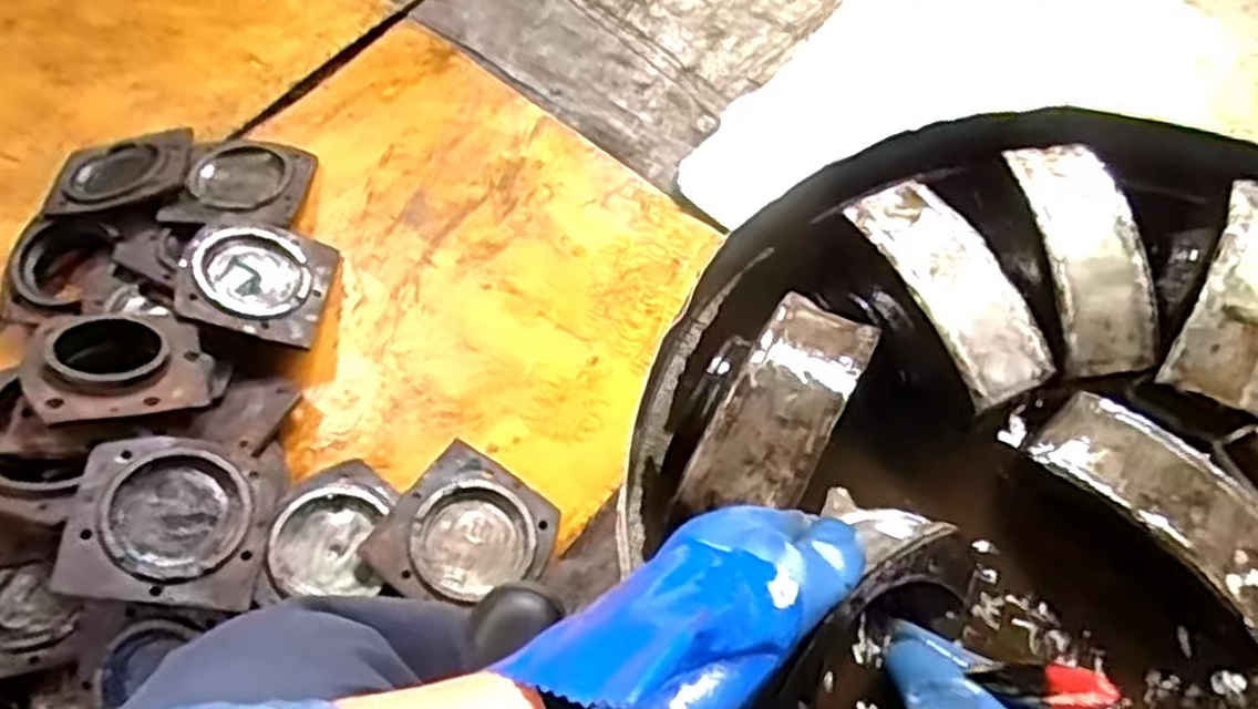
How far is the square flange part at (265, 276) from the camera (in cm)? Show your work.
Edges: (181, 256), (327, 298)
Real size ≈ 18.7 cm
Apparent size = √((327 − 181)² + (298 − 256)²) = 152 px
Focal length ≈ 880 px
Distance = focal length × real size ÷ apparent size = 880 × 18.7 ÷ 152 = 108.3 cm
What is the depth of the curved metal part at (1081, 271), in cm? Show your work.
Edges: (1057, 146), (1121, 373)
Real size ≈ 15.5 cm
Apparent size = √((1121 − 1057)² + (373 − 146)²) = 236 px
Distance = focal length × real size ÷ apparent size = 880 × 15.5 ÷ 236 = 57.8 cm
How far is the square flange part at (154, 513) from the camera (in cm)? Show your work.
Edges: (64, 525), (268, 525)
Real size ≈ 19.2 cm
Apparent size = 268 − 64 = 204 px
Distance = focal length × real size ÷ apparent size = 880 × 19.2 ÷ 204 = 82.8 cm
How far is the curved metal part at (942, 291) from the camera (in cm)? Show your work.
Edges: (888, 187), (1025, 391)
Real size ≈ 15.6 cm
Apparent size = √((1025 − 888)² + (391 − 187)²) = 246 px
Distance = focal length × real size ÷ apparent size = 880 × 15.6 ÷ 246 = 55.8 cm
